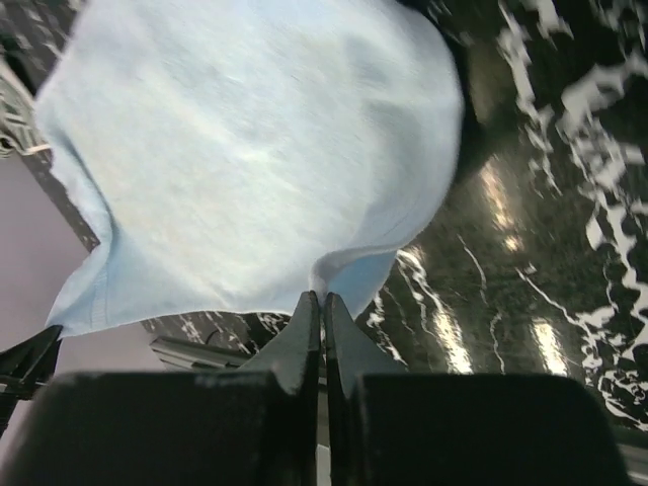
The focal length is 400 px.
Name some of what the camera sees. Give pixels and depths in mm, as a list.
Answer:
- blue towel (254, 152): 291 mm

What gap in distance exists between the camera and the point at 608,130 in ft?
0.552

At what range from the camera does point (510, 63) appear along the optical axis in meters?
0.177

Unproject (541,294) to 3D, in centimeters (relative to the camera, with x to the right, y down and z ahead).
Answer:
(12.5, 2.7, 23.1)

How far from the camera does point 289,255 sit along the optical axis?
12.54 inches

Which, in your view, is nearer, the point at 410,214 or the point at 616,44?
the point at 616,44

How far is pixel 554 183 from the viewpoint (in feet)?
0.634

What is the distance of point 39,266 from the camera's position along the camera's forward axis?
0.740 m

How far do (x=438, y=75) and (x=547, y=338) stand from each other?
0.172m

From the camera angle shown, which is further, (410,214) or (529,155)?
(410,214)

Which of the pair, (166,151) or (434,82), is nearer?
(434,82)

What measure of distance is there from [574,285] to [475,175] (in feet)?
0.266

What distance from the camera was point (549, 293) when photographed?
0.227 m

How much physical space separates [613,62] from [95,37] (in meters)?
0.363

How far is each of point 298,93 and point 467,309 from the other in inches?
7.12

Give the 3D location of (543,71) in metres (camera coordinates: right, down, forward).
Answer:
(0.094, -0.077, 0.171)

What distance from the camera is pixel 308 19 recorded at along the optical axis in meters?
0.213

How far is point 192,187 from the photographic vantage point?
0.351 meters
